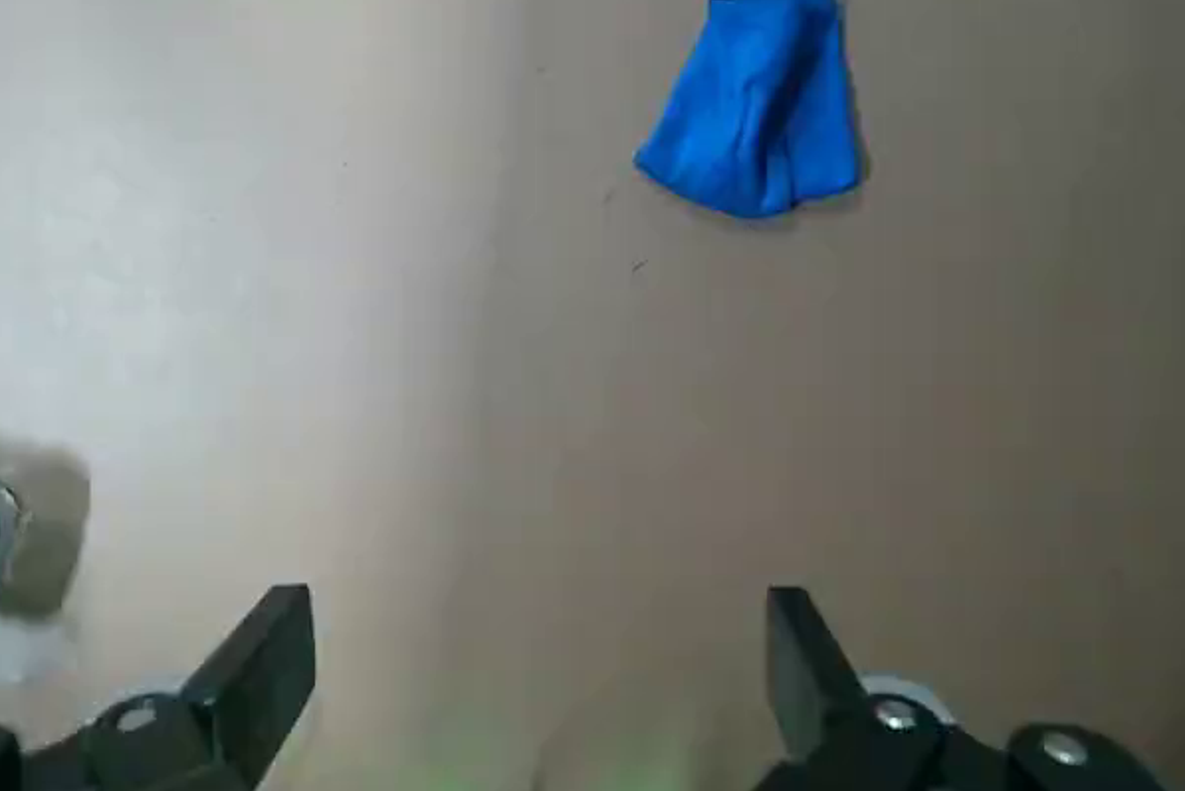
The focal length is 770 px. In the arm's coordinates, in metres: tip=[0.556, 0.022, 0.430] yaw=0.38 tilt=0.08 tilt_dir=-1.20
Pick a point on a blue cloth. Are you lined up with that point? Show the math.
Blue cloth: at (754, 137)
Going straight down, the gripper lands at: (578, 287)
Offset right in the picture ≈ 0.121 m
Offset up in the picture ≈ 0.107 m
Picture right, in the arm's axes = (cos(yaw), sin(yaw)) = (cos(0.38), sin(0.38)) = (0.929, 0.371)
Picture up, in the arm's axes = (-sin(yaw), cos(yaw)) = (-0.371, 0.929)
Move = offset right × picture right + offset up × picture up = 0.121 × (0.929, 0.371) + 0.107 × (-0.371, 0.929) = (0.073, 0.144) m
Target = tip + move = (0.556, 0.022) + (0.073, 0.144) = (0.629, 0.166) m
Distance to move = √(0.073² + 0.144²) = 0.161 m
Lined up (within 0.02 m)? 0.161 ≥ 0.02, so no
